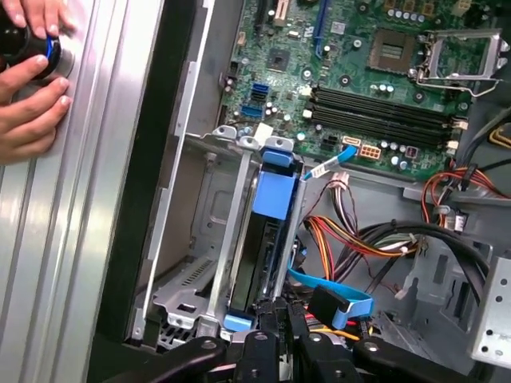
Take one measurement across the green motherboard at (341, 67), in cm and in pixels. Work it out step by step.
True size ≈ 24.1 cm
Edges: (234, 46), (468, 94)
Apparent size = √((468 − 234)² + (94 − 46)²) = 239 px
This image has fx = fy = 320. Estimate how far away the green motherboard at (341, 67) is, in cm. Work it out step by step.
Depth = focal length × true size / apparent size = 320 × 24.1 / 239 = 32.3 cm
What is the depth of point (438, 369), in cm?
9.5
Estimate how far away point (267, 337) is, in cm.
11.6
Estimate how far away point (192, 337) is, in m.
0.20
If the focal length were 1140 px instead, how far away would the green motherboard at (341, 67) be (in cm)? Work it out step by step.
Depth = focal length × true size / apparent size = 1140 × 24.1 / 239 = 115.0 cm
